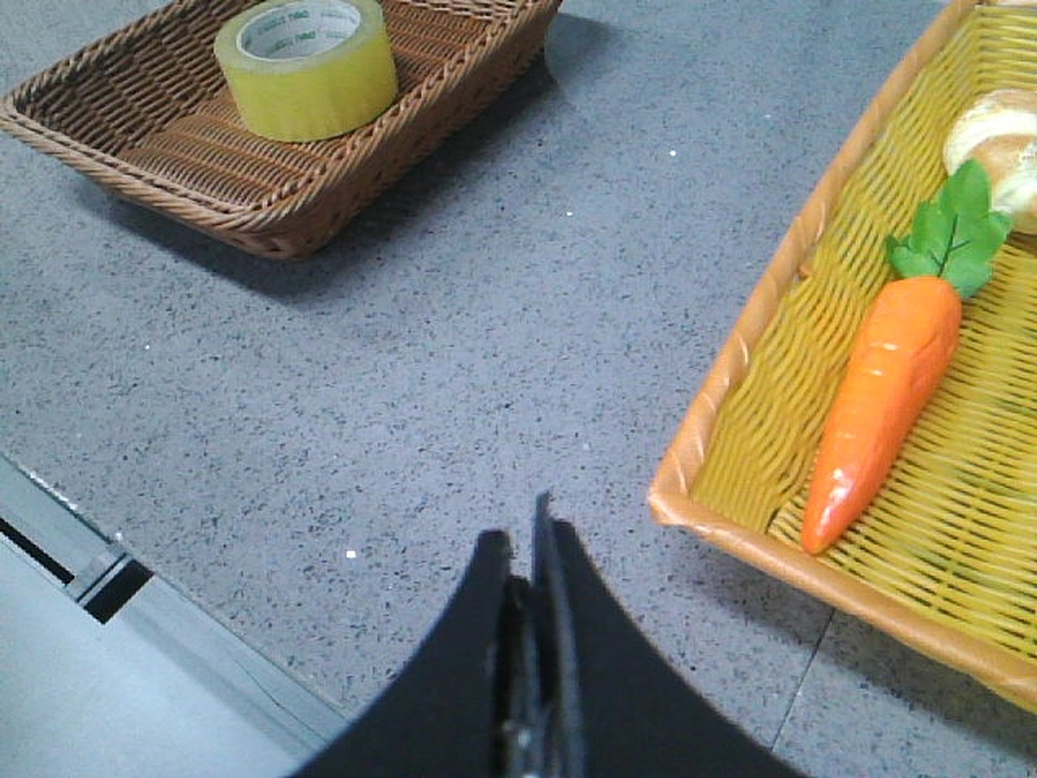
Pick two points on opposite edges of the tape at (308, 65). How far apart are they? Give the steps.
Actual size ≈ 10.4 cm
Opposite edges: (228, 86), (389, 46)
Size in pixels = √((389 - 228)² + (86 - 46)²) = 166 px
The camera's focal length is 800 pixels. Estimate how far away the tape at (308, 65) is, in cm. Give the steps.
Distance = focal length × actual size / size in pixels = 800 × 10.4 / 166 = 50.1 cm
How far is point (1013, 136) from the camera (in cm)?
38.9
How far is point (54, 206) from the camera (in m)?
0.526
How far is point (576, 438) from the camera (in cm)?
36.9
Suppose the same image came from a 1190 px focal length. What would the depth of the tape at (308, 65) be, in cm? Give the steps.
Distance = focal length × actual size / size in pixels = 1190 × 10.4 / 166 = 74.6 cm
